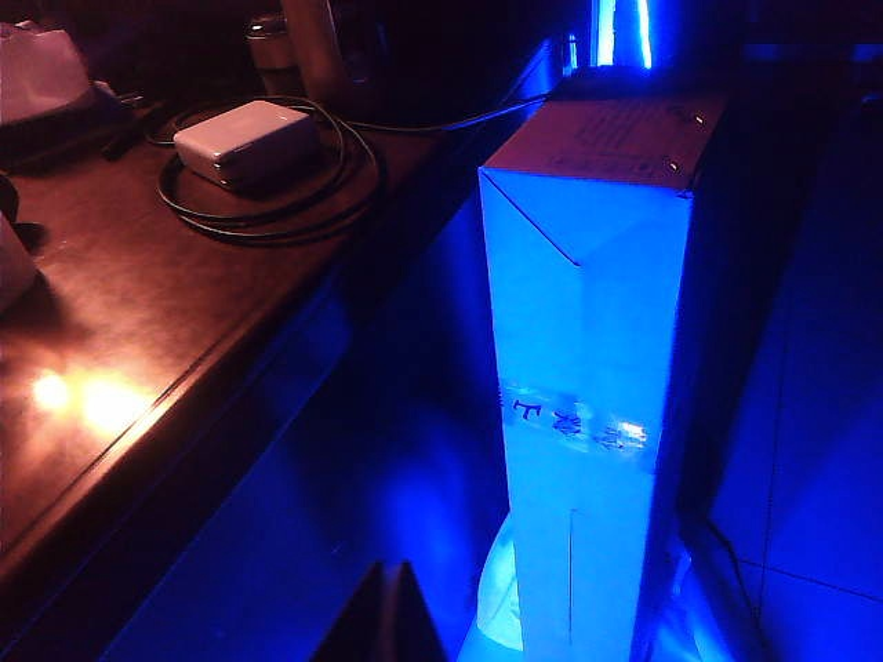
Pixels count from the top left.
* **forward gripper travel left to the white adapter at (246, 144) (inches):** 14.3
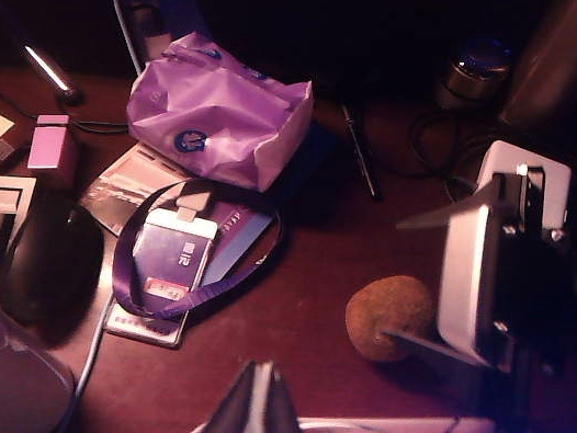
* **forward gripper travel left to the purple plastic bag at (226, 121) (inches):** 12.2
